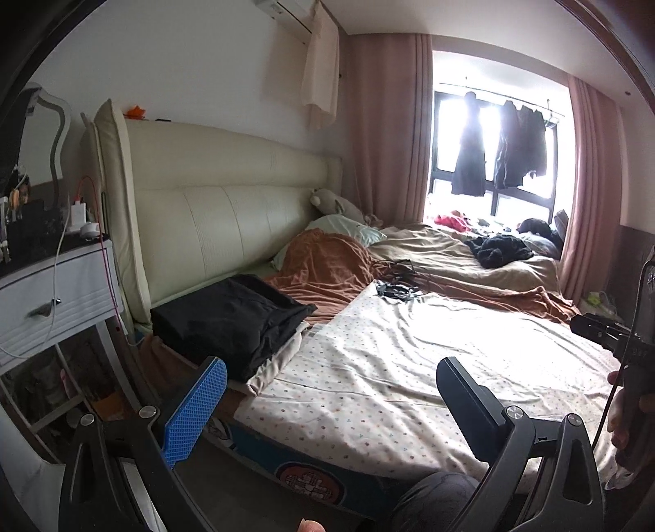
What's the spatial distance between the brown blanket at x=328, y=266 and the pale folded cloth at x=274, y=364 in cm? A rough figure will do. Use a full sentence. In the real scene, the brown blanket at x=328, y=266 and the pale folded cloth at x=274, y=364 are separated by 67 centimetres, point to point.
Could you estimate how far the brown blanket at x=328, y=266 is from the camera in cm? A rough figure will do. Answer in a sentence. The distance between the camera and the brown blanket at x=328, y=266 comes out to 110 centimetres.
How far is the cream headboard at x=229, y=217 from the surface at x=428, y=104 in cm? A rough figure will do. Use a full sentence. The 3D distance between the cream headboard at x=229, y=217 and the surface at x=428, y=104 comes to 160 centimetres.
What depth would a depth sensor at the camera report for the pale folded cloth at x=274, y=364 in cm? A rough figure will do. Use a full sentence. The pale folded cloth at x=274, y=364 is at a depth of 48 centimetres.
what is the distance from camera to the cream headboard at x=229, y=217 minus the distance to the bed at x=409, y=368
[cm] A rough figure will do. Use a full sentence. From the viewpoint, the cream headboard at x=229, y=217 is farther than the bed at x=409, y=368 by approximately 37 centimetres.
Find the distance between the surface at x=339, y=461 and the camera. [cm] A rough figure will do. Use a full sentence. Along the camera's viewing axis, the surface at x=339, y=461 is 33 centimetres out.
